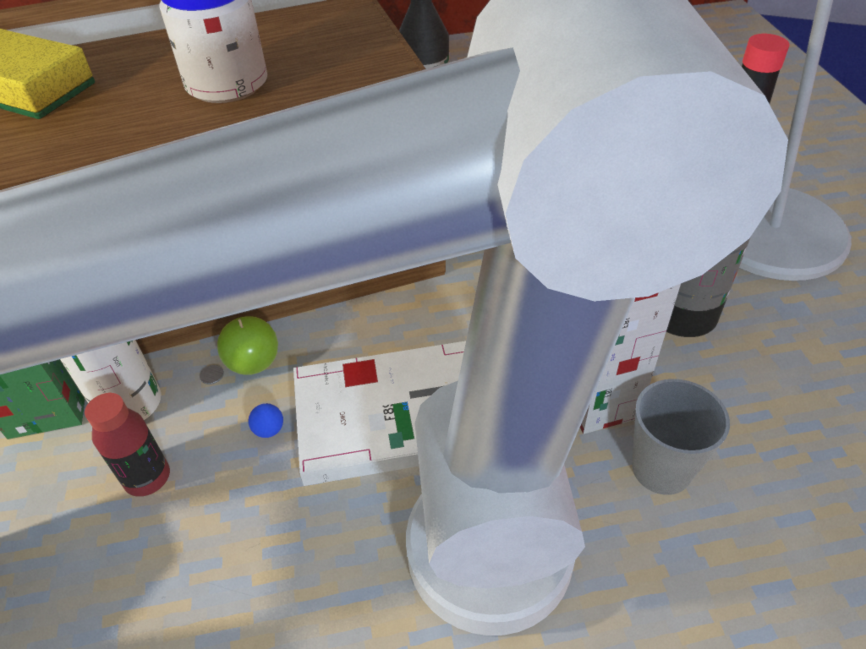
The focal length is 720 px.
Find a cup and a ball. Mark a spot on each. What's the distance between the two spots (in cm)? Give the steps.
Cup: pixel (677, 427), depth ≈ 63.9 cm
Ball: pixel (265, 420), depth ≈ 66.1 cm
Offset in the image plane ≈ 37.1 cm
Depth offset = 66.1 − 63.9 = 2.2 cm
Total distance = √(offset in the image plane² + depth offset²) = √(37.1² + 2.2²) = 37.2 cm
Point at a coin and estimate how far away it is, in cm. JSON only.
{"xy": [211, 374], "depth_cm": 73.5}
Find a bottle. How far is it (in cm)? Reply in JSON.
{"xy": [127, 445], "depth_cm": 59.2}
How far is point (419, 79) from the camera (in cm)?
28.5
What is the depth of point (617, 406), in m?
0.655
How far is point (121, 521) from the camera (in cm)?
62.8
